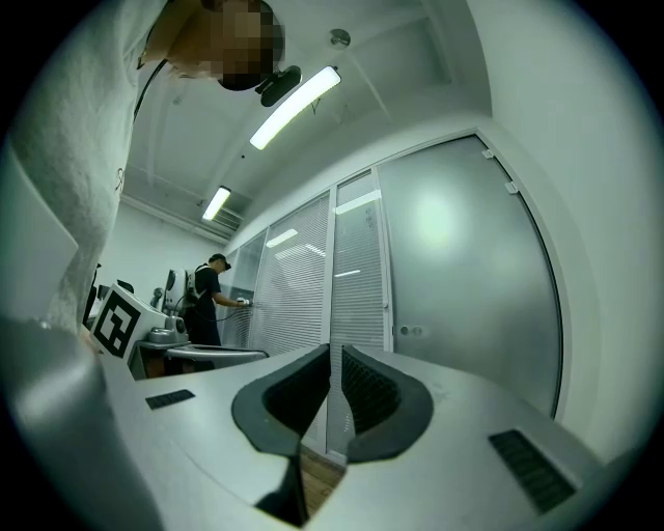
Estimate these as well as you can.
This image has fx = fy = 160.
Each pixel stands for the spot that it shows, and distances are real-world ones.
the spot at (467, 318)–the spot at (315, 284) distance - 0.979 m
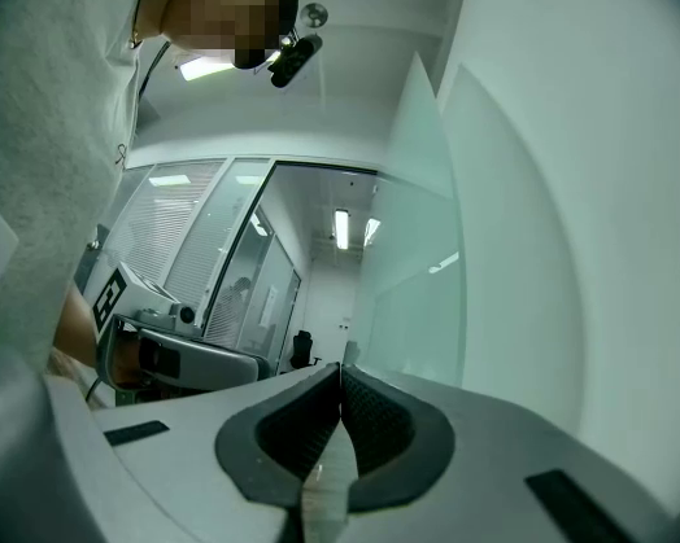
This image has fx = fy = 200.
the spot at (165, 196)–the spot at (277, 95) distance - 1.830 m
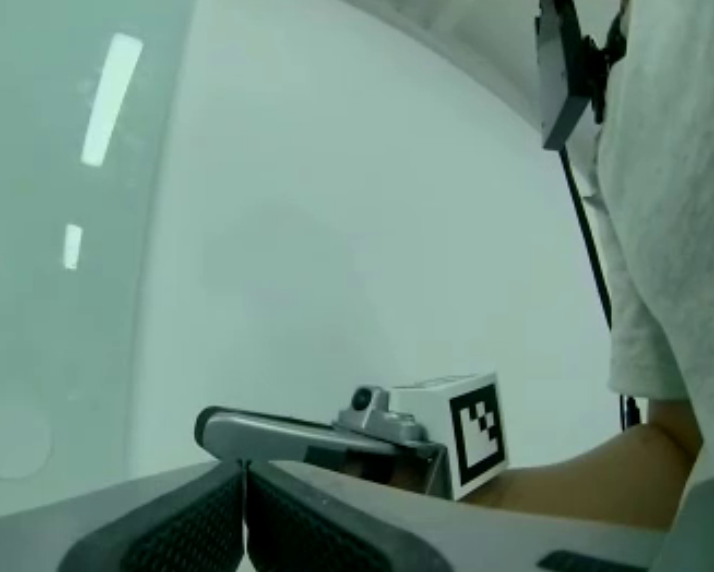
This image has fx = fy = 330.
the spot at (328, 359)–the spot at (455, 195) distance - 0.551 m
